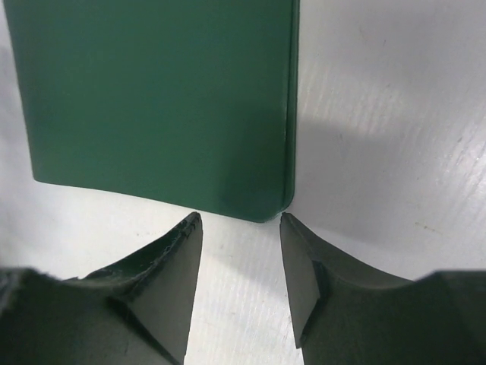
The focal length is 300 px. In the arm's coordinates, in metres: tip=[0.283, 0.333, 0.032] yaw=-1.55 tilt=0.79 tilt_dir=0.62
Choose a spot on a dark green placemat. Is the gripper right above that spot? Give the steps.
Dark green placemat: at (156, 99)
Going straight down, the gripper lands at: (253, 211)
Error right in the image ≈ -0.066 m
Error up in the image ≈ 0.059 m
Image right, in the arm's axes = (cos(yaw), sin(yaw)) = (cos(-1.55), sin(-1.55)) = (0.021, -1.000)
Image up, in the arm's axes = (-sin(yaw), cos(yaw)) = (1.000, 0.021)
Move = error right · image right + error up · image up = -0.066 · (0.021, -1.000) + 0.059 · (1.000, 0.021) = (0.058, 0.067) m
New position = tip + move = (0.283, 0.333) + (0.058, 0.067) = (0.341, 0.400) m
Distance to move = √(0.058² + 0.067²) = 0.089 m
Lined up (within 0.02 m)? 0.089 ≥ 0.02, so no
